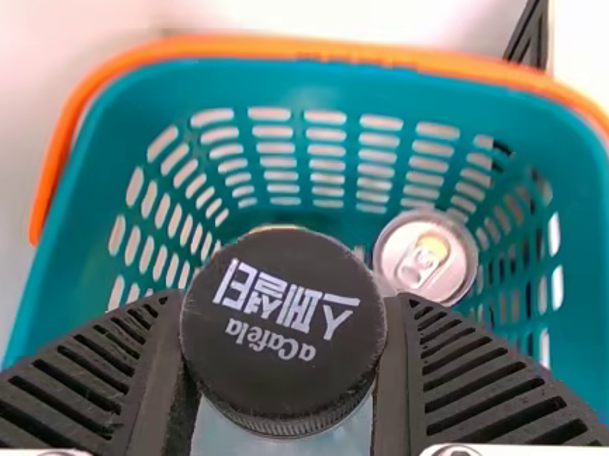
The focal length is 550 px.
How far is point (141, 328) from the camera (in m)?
0.11
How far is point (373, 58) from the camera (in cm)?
29.0
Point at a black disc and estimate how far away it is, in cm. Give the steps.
Location: (281, 318)
Endpoints: (213, 258), (357, 403)
Span in pixels = √((357 - 213)² + (403 - 258)²) = 204 px
True span ≈ 4.0 cm
Distance = focal length · true span / span in pixels = 550 · 4.0 / 204 = 10.8 cm
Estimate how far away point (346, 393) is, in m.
0.10
